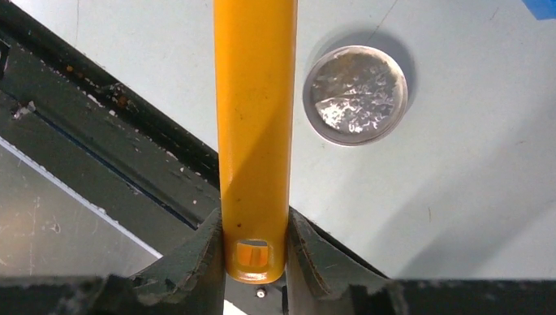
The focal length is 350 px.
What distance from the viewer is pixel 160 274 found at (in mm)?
78

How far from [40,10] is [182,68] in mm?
162

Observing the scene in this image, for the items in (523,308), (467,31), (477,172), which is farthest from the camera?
(477,172)

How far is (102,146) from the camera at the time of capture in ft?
1.239

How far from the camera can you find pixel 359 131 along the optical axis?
1.052 ft

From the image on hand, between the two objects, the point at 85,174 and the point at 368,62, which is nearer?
the point at 368,62

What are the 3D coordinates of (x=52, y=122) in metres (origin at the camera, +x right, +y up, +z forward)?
(-0.255, 0.040, 0.380)

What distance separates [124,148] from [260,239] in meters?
0.307

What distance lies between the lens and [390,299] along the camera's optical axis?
0.033 metres

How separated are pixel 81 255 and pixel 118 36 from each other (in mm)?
280

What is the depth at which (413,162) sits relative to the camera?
0.323 meters

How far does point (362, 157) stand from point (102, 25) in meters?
0.283

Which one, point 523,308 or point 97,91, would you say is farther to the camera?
point 97,91

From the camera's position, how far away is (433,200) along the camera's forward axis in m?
0.330

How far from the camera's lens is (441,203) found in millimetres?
329

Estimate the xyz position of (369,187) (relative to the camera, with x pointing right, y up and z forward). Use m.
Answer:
(0.087, -0.029, 0.337)

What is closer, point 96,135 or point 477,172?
point 477,172

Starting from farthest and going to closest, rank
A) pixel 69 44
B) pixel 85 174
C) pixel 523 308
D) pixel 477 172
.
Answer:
pixel 85 174, pixel 69 44, pixel 477 172, pixel 523 308

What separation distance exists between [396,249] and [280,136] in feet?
0.966

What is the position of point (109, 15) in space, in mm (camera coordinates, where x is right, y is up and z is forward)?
(-164, 138, 334)

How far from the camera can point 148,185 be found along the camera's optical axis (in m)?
0.381

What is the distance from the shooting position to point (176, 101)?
1.140 ft
